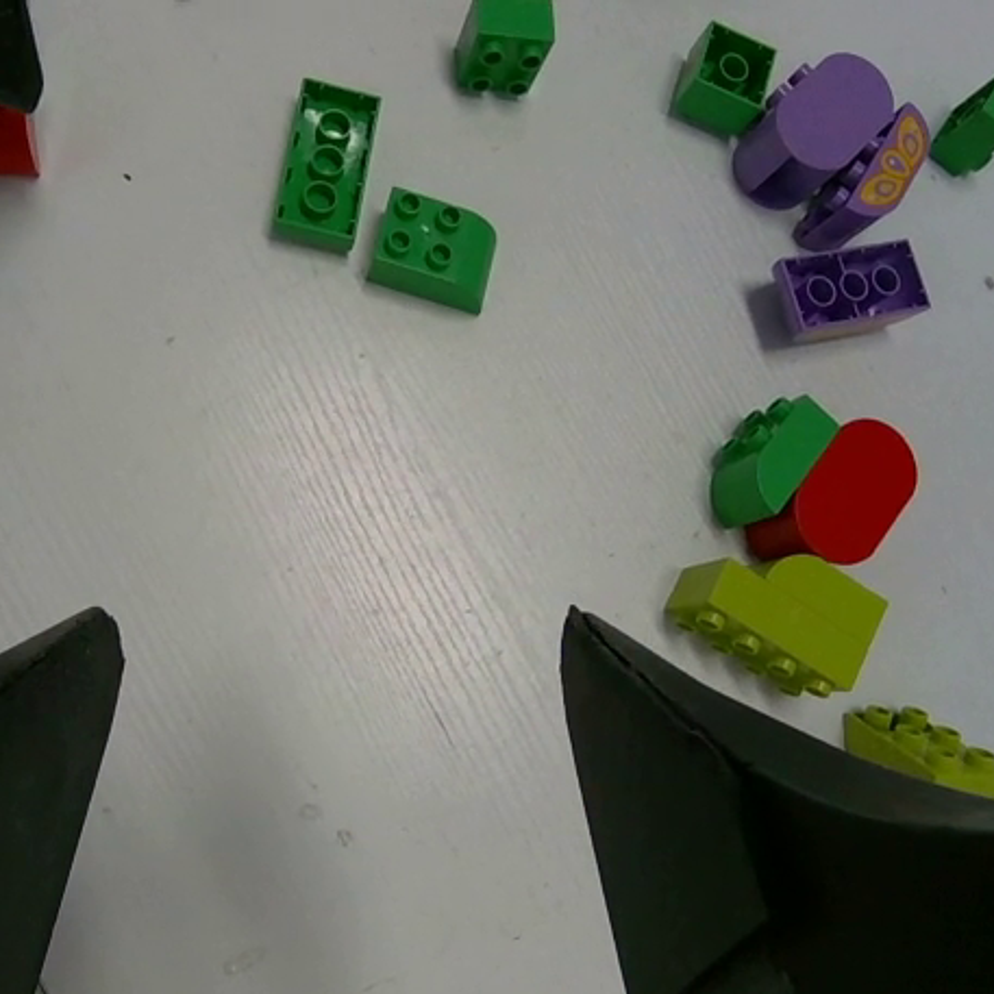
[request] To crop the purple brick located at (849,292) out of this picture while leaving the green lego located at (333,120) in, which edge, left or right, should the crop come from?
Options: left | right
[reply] right
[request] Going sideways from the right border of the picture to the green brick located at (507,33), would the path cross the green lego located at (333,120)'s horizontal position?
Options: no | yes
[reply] no
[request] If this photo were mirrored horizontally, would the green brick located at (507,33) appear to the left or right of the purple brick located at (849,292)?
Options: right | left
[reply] right
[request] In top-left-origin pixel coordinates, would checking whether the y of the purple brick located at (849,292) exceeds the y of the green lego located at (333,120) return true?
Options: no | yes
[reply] yes
